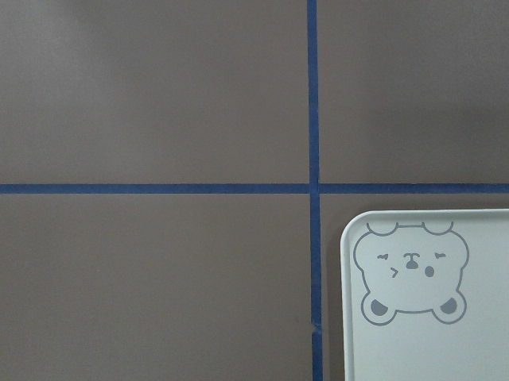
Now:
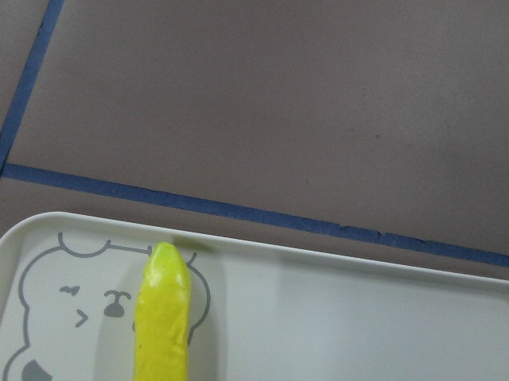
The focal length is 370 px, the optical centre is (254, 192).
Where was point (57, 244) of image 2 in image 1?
[367, 230]
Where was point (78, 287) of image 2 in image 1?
[387, 254]
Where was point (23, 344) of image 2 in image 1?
[366, 291]
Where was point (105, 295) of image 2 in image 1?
[404, 256]
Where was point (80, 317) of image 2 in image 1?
[393, 272]
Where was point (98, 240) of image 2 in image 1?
[390, 223]
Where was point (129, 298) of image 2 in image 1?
[418, 256]
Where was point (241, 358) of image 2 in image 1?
[496, 282]
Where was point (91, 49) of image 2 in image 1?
[346, 92]
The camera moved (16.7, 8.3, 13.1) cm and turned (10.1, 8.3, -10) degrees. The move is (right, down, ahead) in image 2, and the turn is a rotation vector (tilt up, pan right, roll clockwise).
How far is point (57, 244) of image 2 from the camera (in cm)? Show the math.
Match in image 1: (367, 230)
Lens distortion: small
Without the rotation = (367, 230) rotated by (-10.1, -8.3, 10) degrees = (300, 310)
Shift in x = 300 - 57 = 243 px
Pixels from centre = 300 - 254 = 46 px
Depth = (focal length · move right - pixels from centre · move ahead) / shift = (370 · 16.7 - 46 · 13.1) / 243 = (6179 - 602.6) / 243 = 5576.4 / 243 = 22.9 cm
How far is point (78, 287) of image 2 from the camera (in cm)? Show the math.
Match in image 1: (387, 254)
Lens distortion: small
Without the rotation = (387, 254) rotated by (-10.1, -8.3, 10) degrees = (316, 338)
Shift in x = 316 - 78 = 238 px
Pixels from centre = 316 - 254 = 62 px
Depth = (focal length · move right - pixels from centre · move ahead) / shift = (370 · 16.7 - 62 · 13.1) / 238 = (6179 - 812.2) / 238 = 5366.8 / 238 = 22.5 cm
